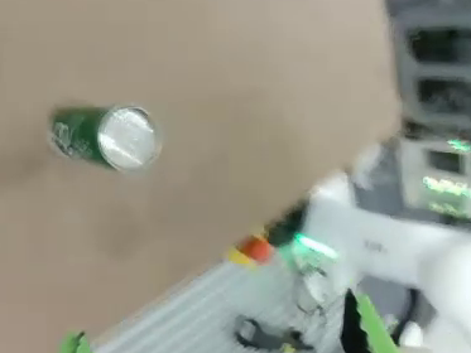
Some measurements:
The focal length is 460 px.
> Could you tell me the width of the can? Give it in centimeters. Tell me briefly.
The can is roughly 4.7 cm across.
